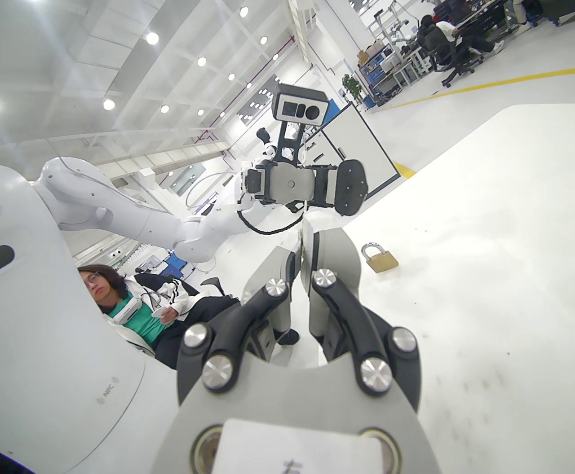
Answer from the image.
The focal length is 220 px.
Please report the distance between the lens and the spot at pixel (x=122, y=81). Round it.
315 cm

What's the camera's distance to the spot at pixel (x=80, y=44)? Round it.
228 cm

How much distance separates the camera from the spot at pixel (x=90, y=58)? Round it.
251 cm

Checking: how far is the spot at pixel (x=110, y=415) from my camera right now? Round it.
28 cm

Determine the distance from the spot at pixel (x=110, y=415) to the spot at pixel (x=486, y=226). Round it.
60 cm

